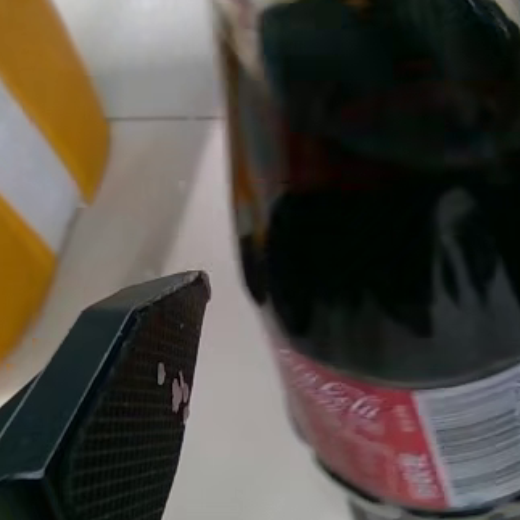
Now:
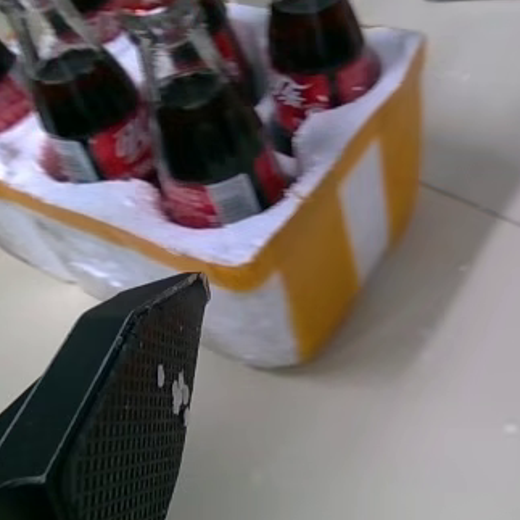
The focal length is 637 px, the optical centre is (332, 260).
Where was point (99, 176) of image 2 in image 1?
out of view
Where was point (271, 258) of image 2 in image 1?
out of view
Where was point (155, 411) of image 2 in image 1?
on the gripper
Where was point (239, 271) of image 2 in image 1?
out of view
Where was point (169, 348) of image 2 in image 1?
on the gripper
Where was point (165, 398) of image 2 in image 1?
on the gripper
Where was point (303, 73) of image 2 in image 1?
out of view
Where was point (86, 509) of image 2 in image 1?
on the gripper
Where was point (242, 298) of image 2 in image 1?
out of view
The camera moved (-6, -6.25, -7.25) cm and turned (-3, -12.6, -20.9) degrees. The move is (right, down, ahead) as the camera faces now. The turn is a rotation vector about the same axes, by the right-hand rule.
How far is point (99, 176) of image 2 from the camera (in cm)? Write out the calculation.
Same point in image 1: out of view, so can't triangulate
Depth by eye ≈ 29.4 cm
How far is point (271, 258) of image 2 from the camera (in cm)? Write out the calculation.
Same point in image 1: out of view, so can't triangulate
Depth by eye ≈ 25.0 cm
